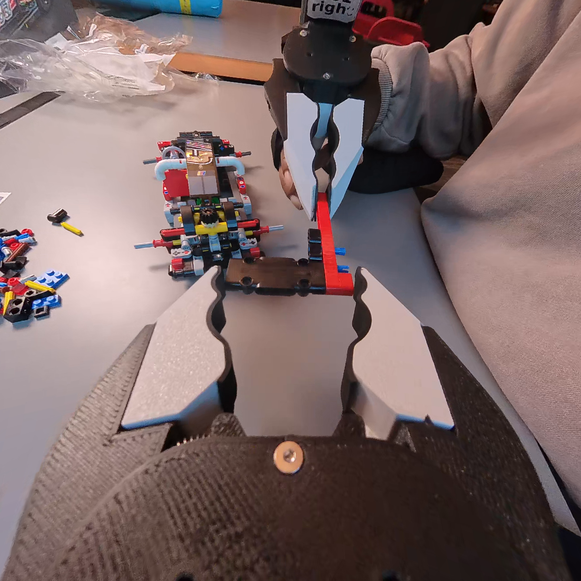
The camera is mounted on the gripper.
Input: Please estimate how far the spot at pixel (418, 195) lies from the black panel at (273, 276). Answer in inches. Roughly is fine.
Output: 12 inches.
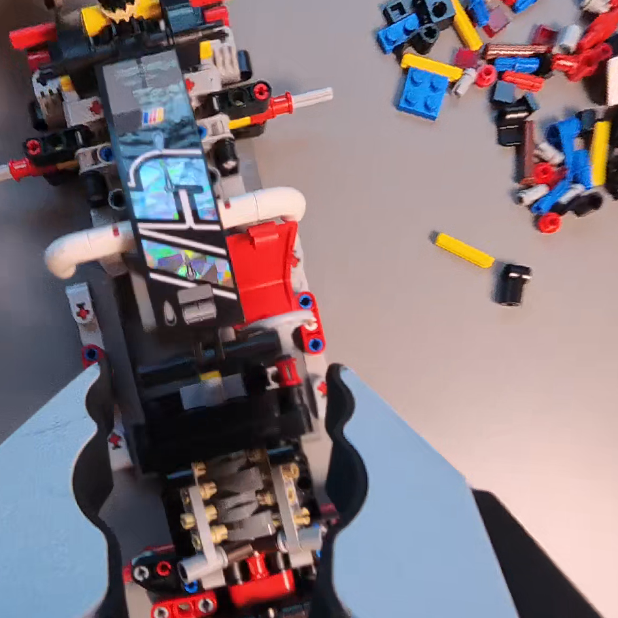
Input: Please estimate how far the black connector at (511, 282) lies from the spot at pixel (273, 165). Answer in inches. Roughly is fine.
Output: 4 inches.
